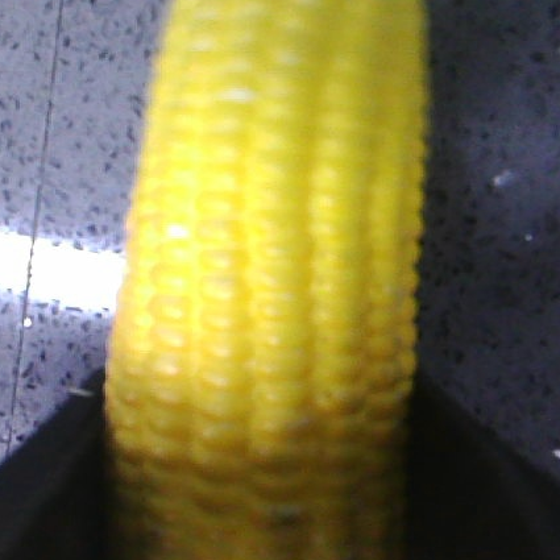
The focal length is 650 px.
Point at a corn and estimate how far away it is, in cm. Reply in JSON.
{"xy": [261, 366], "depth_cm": 8.5}
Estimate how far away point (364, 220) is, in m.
0.09
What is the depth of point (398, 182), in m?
0.09
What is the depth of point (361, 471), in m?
0.09
